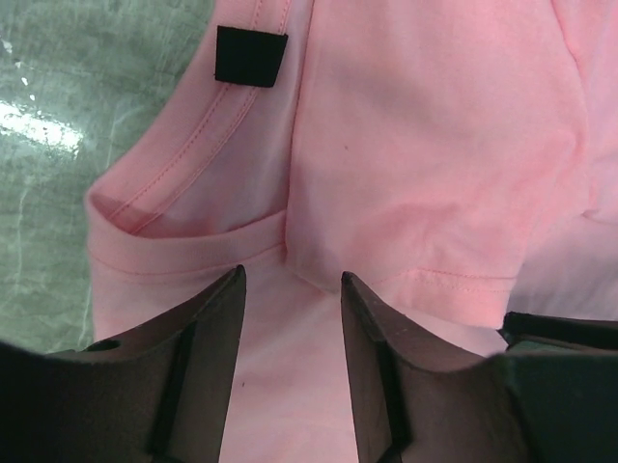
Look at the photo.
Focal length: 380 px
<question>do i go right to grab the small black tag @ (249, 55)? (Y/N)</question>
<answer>N.</answer>
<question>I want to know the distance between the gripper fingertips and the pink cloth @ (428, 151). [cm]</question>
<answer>7.9 centimeters.</answer>
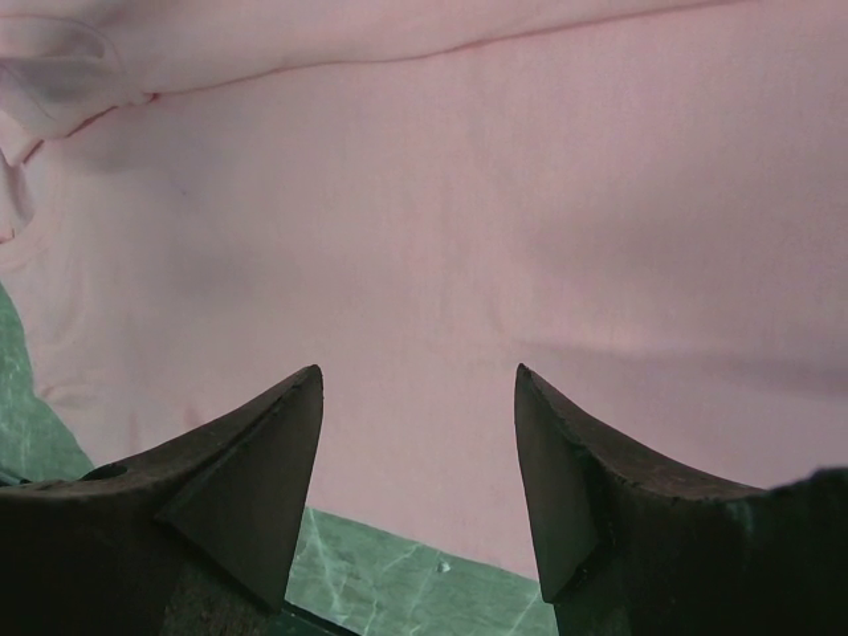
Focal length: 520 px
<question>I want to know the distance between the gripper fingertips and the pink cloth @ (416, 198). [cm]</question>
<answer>11.5 centimeters.</answer>
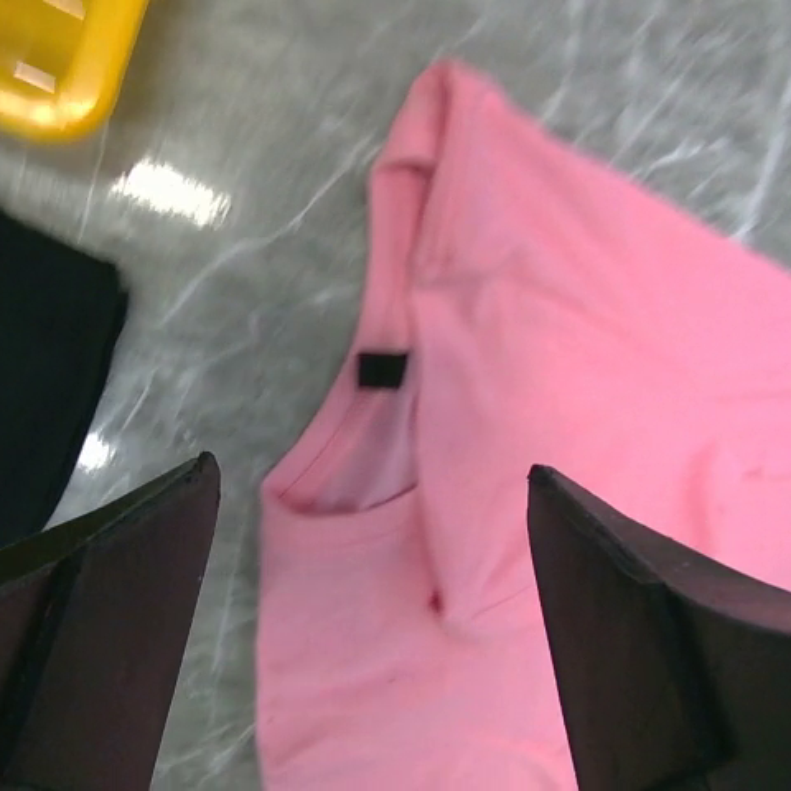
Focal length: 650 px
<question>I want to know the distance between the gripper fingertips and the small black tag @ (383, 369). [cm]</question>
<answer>12.1 centimeters.</answer>
